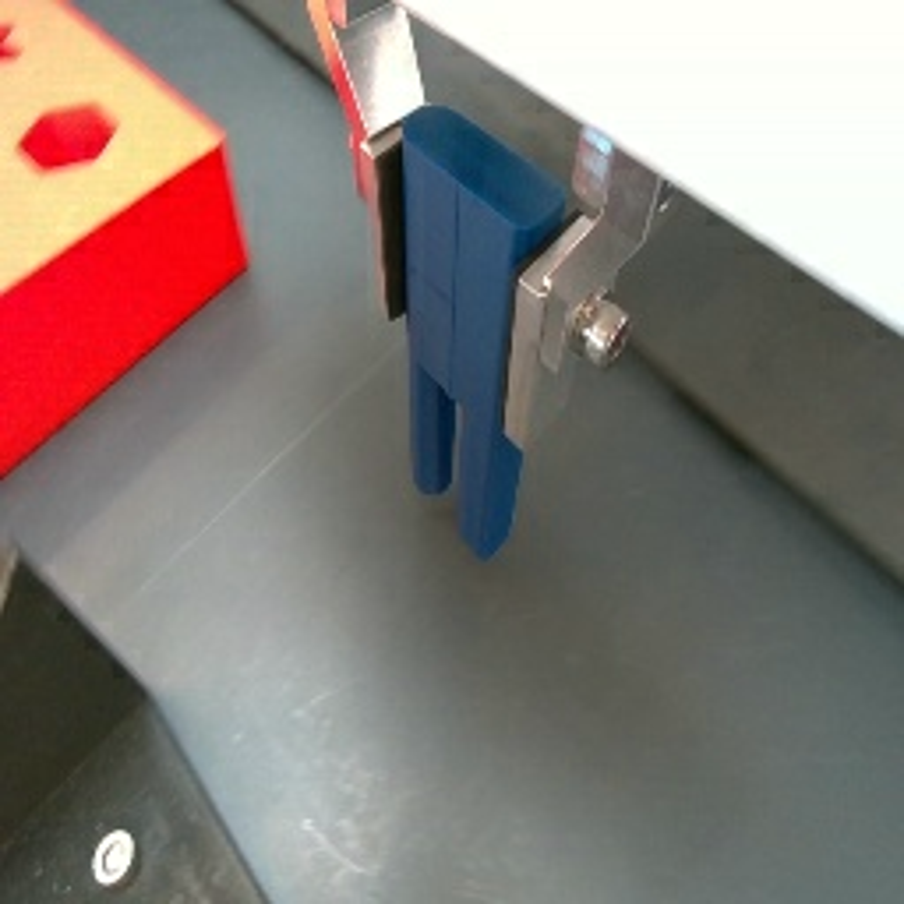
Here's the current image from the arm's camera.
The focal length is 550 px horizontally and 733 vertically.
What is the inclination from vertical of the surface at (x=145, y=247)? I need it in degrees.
about 0 deg
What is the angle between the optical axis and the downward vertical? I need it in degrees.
about 35 deg
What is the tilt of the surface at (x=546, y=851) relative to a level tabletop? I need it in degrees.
about 0 deg
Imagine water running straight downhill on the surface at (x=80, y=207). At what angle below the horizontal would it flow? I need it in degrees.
about 0 deg
